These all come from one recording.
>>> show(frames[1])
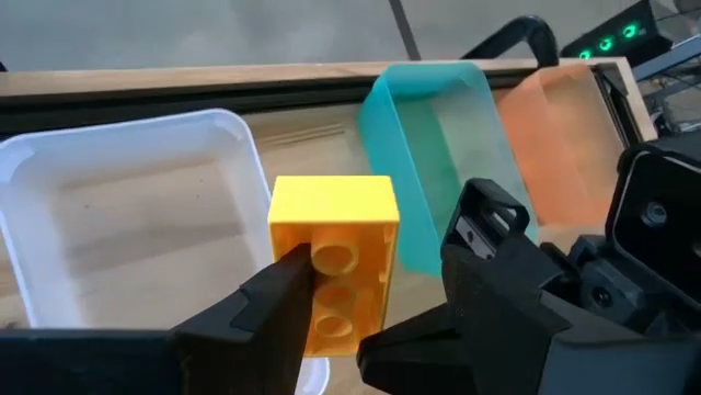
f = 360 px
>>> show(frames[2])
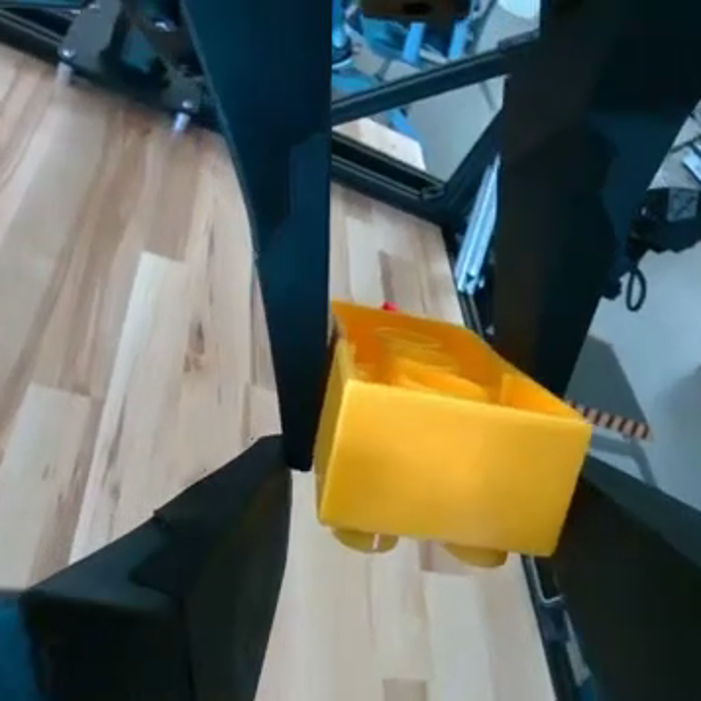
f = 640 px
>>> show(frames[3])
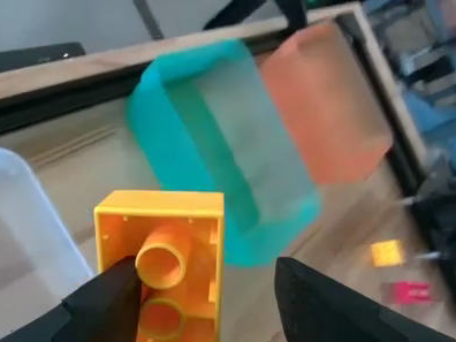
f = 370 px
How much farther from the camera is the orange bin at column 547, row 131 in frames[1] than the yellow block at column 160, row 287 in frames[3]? 12.1 in
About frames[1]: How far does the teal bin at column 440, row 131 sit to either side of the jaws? 3.4 in to the right
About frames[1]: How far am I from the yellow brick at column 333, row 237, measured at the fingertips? 0.9 in
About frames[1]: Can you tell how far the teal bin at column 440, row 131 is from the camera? 15.6 in
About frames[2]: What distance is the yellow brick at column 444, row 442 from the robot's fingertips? 1.2 in
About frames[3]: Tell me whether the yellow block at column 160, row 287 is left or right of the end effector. left
